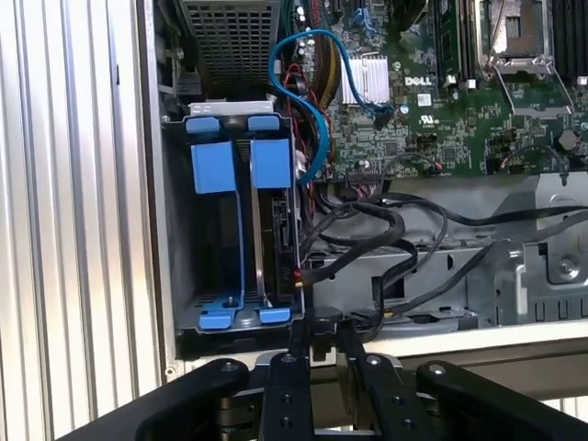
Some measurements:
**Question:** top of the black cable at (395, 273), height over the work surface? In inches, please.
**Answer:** 3.9 in.

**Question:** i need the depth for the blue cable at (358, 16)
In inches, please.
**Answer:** 12.8 in.

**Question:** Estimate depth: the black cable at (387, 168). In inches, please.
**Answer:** 13.4 in.

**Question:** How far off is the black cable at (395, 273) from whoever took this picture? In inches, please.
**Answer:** 10.3 in.

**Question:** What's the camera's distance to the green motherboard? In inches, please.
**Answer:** 14.0 in.

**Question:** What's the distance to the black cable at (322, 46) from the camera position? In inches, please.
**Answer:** 10.7 in.

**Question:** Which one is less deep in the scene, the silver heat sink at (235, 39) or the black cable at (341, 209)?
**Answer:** The silver heat sink.

